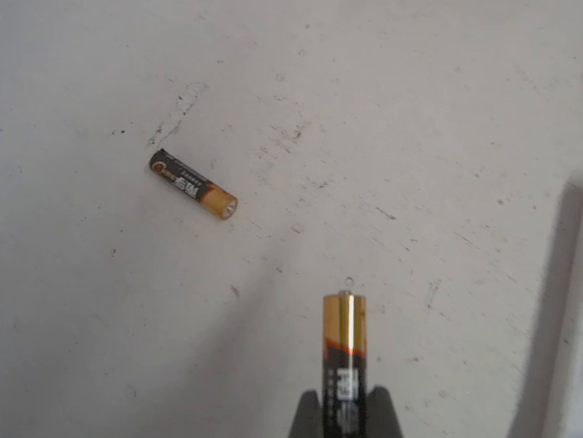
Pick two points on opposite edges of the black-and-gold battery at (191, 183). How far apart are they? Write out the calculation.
Physical span ≈ 4.5 cm
Edge pixels: (152, 157), (234, 212)
Apparent span = sqrt((234 - 152)^2 + (212 - 157)^2) = 99 px
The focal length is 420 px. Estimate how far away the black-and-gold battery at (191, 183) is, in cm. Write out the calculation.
Depth = focal length * physical span / apparent span = 420 * 4.5 / 99 = 19.1 cm
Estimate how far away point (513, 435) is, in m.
0.14
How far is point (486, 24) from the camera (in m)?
0.20
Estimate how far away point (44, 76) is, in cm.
22.5
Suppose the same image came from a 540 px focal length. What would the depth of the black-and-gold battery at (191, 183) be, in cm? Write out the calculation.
Depth = focal length * physical span / apparent span = 540 * 4.5 / 99 = 24.5 cm
